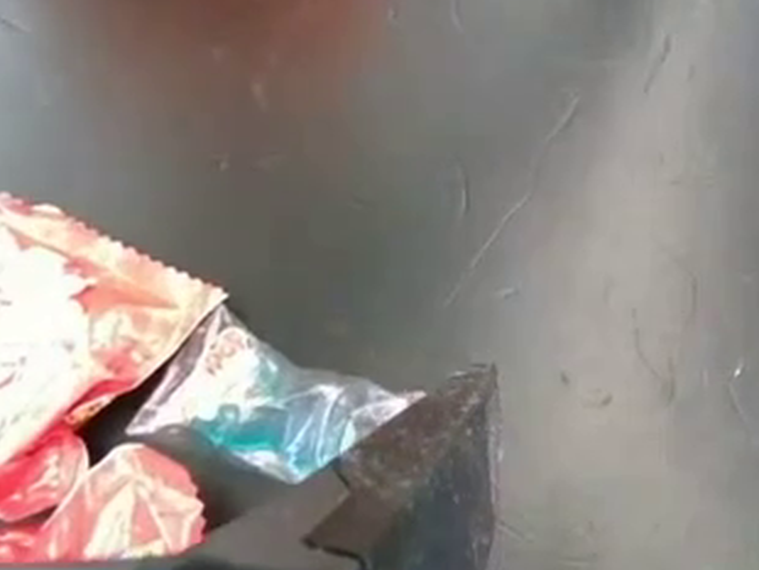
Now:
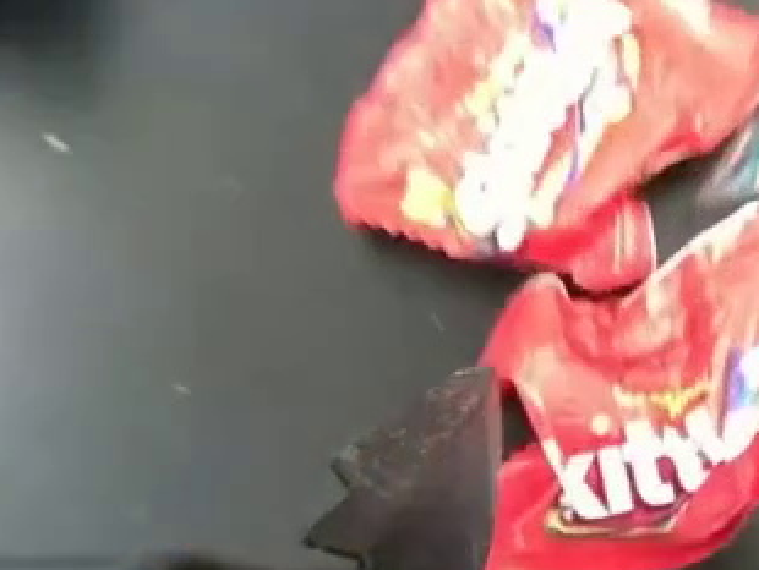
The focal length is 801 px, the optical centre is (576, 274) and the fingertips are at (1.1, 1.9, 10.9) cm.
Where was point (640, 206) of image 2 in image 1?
[74, 442]
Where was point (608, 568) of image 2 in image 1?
out of view
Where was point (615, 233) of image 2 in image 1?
[48, 467]
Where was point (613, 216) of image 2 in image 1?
[46, 453]
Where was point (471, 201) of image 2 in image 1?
out of view
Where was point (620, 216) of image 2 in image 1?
[53, 452]
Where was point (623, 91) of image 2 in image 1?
[61, 348]
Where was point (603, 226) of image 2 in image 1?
[36, 462]
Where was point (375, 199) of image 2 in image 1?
out of view
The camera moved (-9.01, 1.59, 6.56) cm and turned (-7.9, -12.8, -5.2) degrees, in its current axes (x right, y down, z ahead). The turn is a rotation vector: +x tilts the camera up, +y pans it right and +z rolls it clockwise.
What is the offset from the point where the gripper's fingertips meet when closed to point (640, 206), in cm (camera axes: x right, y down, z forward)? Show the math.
Same point in image 1: (74, 442)
Lens distortion: small
With the camera's turn undone = (74, 442) rotated by (7.9, 12.8, 5.2) degrees = (294, 285)
Disparity in x = 294 - 640 = -346 px
Pixels from centre = 294 - 576 = -282 px
Depth = (focal length × move right - pixels from centre × move ahead) / disparity = (801 × (-9.01) - (-282) × 6.56) / (-346) = (-7217.01 - (-1849.92)) / (-346) = -5367.09 / (-346) = 15.5 cm
Right of the camera = (x - centre x) × depth / focal length = (640 - 576) × 15.5 / 801 = 1.2 cm
Down from the camera = (y - centre y) × depth / focal length = (206 - 274) × 15.5 / 801 = -1.3 cm
Offset = (right, down, depth) - fingertips = (1.2, -1.3, 15.5) - (1.1, 1.9, 10.9) = (0.1, -3.2, 4.6) cm
Between the fingers? no
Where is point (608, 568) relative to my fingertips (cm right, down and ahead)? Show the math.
Same point in image 1: out of view, so can't triangulate
Depth ≈ 13.4 cm
Right of the camera = (x - centre x) × depth / focal length = (608 - 576) × 13.4 / 801 = 0.5 cm
Down from the camera = (y - centre y) × depth / focal length = (568 - 274) × 13.4 / 801 = 4.9 cm
Offset = (right, down, depth) - fingertips = (0.5, 4.9, 13.4) - (1.1, 1.9, 10.9) = (-0.6, 3.0, 2.5) cm
Between the fingers? no
